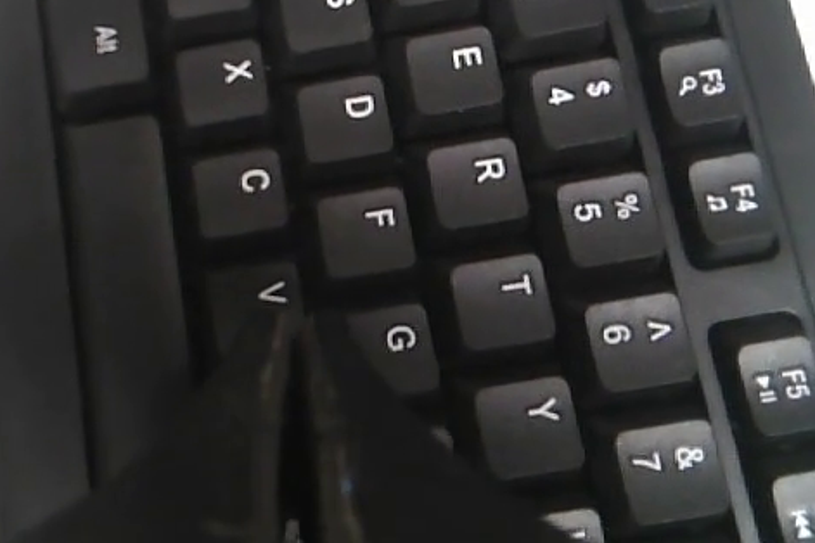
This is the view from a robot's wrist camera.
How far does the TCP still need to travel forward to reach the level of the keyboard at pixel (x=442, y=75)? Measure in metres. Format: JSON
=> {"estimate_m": 0.035}
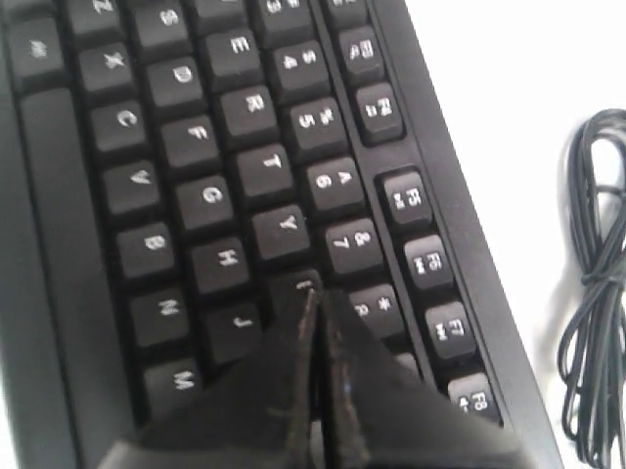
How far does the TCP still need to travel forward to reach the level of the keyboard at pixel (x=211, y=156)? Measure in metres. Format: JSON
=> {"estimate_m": 0.037}
